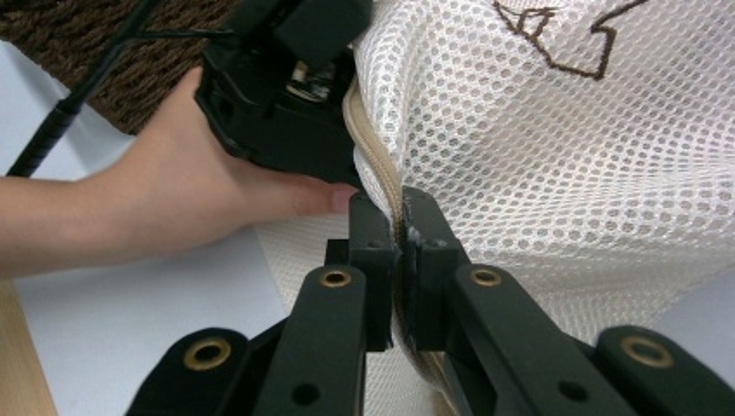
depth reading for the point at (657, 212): 4in
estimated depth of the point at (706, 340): 6in
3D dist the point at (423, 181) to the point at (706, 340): 6in
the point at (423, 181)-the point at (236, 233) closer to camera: the point at (423, 181)
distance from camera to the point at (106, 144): 12in
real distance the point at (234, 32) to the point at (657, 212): 6in
